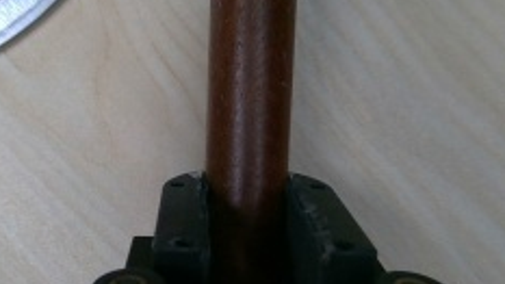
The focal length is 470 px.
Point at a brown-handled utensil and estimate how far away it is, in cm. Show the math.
Location: (252, 79)
Edge pixels: (207, 172), (287, 175)
Apparent size = √((287 - 207)² + (175 - 172)²) = 80 px
True size ≈ 1.5 cm
Distance = focal length · true size / apparent size = 470 · 1.5 / 80 = 8.8 cm
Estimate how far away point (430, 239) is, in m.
0.121
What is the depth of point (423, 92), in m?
0.121
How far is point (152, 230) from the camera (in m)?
0.123
